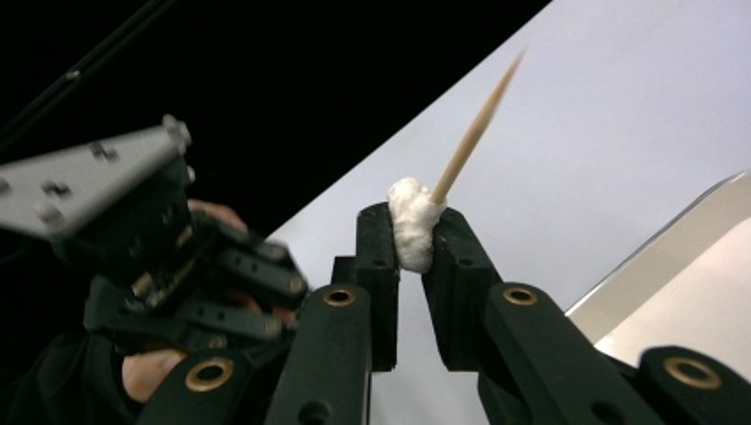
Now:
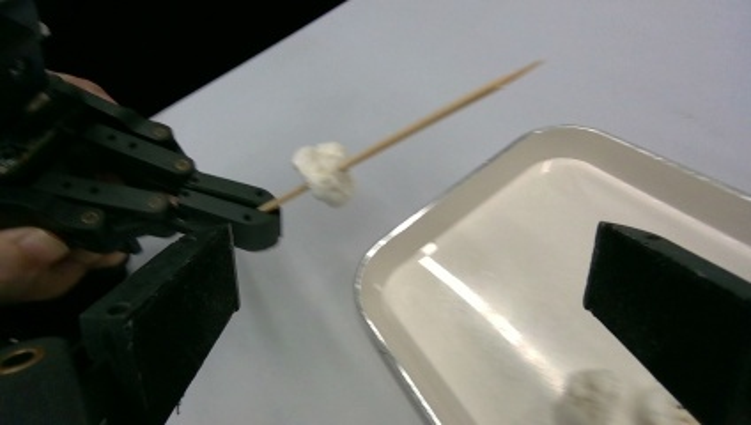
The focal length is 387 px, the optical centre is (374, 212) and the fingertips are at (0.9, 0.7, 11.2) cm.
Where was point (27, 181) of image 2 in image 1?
[171, 310]
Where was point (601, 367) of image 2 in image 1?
out of view
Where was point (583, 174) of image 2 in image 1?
out of view
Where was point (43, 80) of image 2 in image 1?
[187, 218]
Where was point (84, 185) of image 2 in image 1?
[213, 310]
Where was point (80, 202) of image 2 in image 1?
[209, 329]
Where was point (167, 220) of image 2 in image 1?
[282, 340]
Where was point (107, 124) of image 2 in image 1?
[235, 248]
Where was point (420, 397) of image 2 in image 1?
out of view
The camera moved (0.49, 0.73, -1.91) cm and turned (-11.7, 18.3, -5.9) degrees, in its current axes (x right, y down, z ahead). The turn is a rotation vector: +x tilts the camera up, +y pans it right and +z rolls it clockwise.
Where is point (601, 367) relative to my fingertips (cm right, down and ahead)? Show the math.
Same point in image 1: out of view, so can't triangulate
Depth ~ 14.4 cm
Right of the camera = (x - centre x) * depth / focal length = (601 - 374) * 14.4 / 387 = 8.4 cm
Down from the camera = (y - centre y) * depth / focal length = (367 - 212) * 14.4 / 387 = 5.8 cm
Offset = (right, down, depth) - fingertips = (8.4, 5.8, 14.4) - (0.9, 0.7, 11.2) = (7.5, 5.1, 3.2) cm
Is that point where the fingertips would close? no
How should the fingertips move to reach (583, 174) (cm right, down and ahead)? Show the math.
Same point in image 1: out of view, so can't triangulate
Depth ~ 20.1 cm
Right of the camera = (x - centre x) * depth / focal length = (583 - 374) * 20.1 / 387 = 10.9 cm
Down from the camera = (y - centre y) * depth / focal length = (174 - 212) * 20.1 / 387 = -2.0 cm
Offset = (right, down, depth) - fingertips = (10.9, -2.0, 20.1) - (0.9, 0.7, 11.2) = (10.0, -2.7, 8.9) cm
Is that point where the fingertips would close? no
